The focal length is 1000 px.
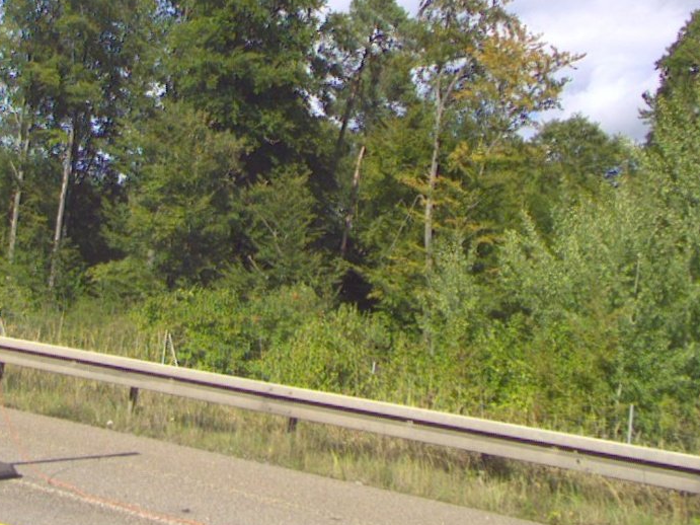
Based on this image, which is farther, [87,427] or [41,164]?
[41,164]

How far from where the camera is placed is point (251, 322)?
21100 millimetres

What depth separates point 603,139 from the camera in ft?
228

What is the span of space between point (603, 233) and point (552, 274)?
1676mm

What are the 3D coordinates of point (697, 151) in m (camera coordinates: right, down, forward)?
(8.25, -2.59, 26.99)

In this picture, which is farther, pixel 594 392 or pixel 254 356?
pixel 254 356

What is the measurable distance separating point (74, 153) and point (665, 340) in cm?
5870

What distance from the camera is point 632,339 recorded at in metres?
23.9

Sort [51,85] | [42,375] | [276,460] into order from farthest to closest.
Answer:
1. [51,85]
2. [42,375]
3. [276,460]

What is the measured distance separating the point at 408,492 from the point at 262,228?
4439 cm

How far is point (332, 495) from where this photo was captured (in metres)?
8.57

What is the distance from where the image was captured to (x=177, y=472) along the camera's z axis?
27.7ft

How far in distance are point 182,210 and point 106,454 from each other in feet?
114

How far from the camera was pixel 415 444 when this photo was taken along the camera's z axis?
34.5 feet

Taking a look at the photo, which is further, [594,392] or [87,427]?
[594,392]

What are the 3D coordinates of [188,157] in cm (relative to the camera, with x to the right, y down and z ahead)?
(-712, -451, 4388)

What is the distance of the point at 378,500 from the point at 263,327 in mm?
12662

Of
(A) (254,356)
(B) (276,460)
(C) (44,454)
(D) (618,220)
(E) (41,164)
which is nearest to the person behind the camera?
(C) (44,454)

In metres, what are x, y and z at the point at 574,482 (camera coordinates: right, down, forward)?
(2.05, 2.01, 10.05)

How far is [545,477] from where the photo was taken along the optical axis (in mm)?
10034

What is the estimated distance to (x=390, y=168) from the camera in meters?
55.7

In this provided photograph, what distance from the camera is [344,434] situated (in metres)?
11.0

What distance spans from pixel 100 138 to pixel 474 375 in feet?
190
